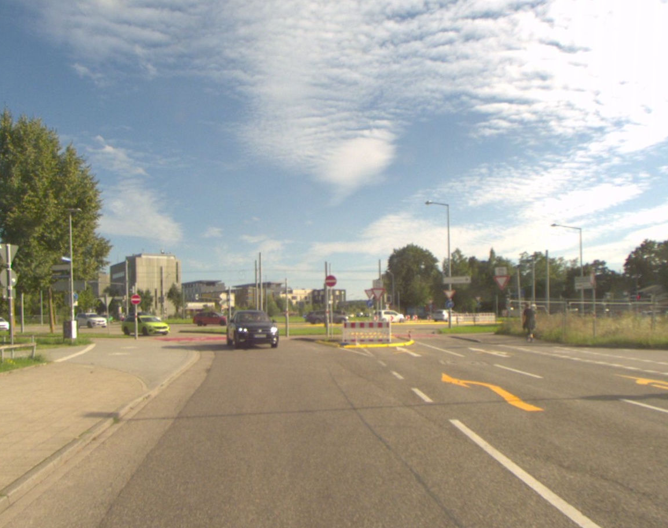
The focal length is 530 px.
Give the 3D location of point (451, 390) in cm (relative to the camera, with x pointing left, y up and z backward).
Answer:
(-226, -254, -1056)

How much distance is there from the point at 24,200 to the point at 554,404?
26.6 meters

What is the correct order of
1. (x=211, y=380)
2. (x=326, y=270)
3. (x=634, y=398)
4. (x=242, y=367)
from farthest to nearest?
(x=326, y=270) > (x=242, y=367) > (x=211, y=380) > (x=634, y=398)

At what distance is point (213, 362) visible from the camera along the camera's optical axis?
55.9ft

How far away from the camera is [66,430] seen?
6.87m

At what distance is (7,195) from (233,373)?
1805 cm

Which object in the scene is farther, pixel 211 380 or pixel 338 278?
pixel 338 278

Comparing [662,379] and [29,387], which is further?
[662,379]

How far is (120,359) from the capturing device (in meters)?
17.8

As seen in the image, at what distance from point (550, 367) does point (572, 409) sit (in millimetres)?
6966

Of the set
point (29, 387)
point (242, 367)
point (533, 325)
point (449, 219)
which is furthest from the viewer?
point (449, 219)

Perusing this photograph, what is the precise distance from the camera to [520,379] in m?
12.3

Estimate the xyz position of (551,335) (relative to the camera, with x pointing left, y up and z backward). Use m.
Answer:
(-9.78, -3.42, -25.29)

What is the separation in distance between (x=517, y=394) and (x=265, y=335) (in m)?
12.9

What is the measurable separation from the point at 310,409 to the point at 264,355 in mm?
10491

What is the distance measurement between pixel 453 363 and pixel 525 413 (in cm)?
796

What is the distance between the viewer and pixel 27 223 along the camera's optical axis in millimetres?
24619

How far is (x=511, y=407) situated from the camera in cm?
873

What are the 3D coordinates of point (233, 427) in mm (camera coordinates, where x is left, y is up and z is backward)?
(1509, -2409, -7436)

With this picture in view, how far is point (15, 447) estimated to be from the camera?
5937mm

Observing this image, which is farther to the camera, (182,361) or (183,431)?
(182,361)

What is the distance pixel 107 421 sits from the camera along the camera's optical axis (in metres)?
7.52

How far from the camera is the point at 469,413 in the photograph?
27.0 ft
